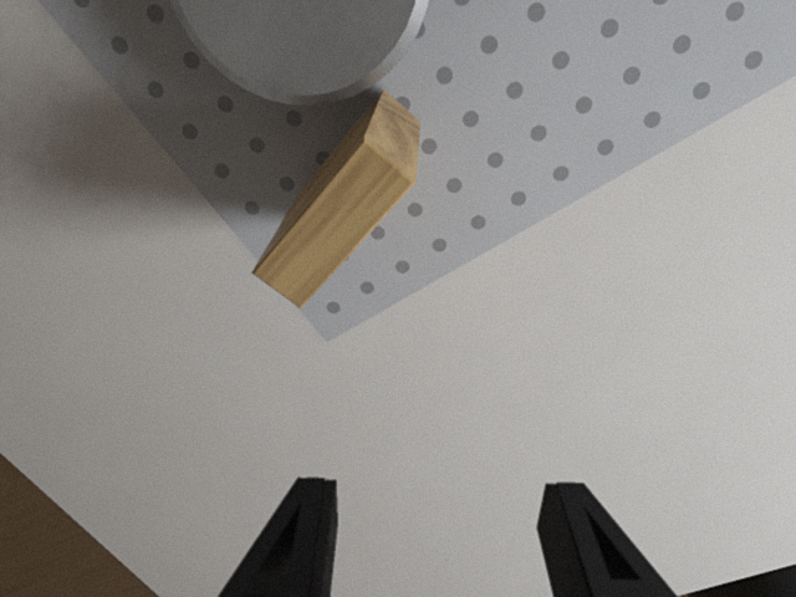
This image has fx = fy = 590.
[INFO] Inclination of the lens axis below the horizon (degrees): 61
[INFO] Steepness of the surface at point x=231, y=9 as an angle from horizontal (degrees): 0
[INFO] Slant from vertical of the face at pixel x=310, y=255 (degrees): 90
